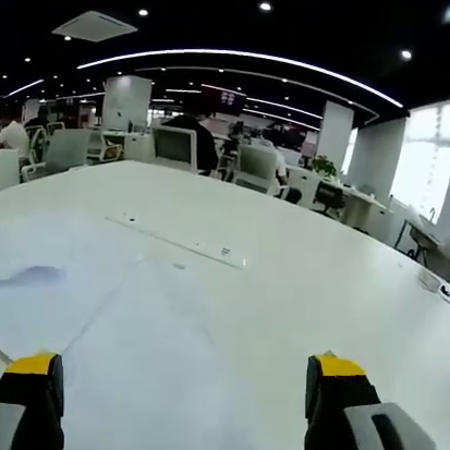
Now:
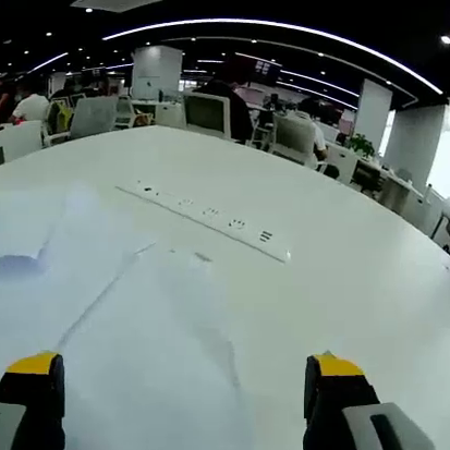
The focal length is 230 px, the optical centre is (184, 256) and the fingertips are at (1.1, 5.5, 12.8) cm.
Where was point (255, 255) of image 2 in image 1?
[224, 269]
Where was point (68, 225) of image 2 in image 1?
[70, 246]
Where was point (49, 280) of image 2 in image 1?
[58, 291]
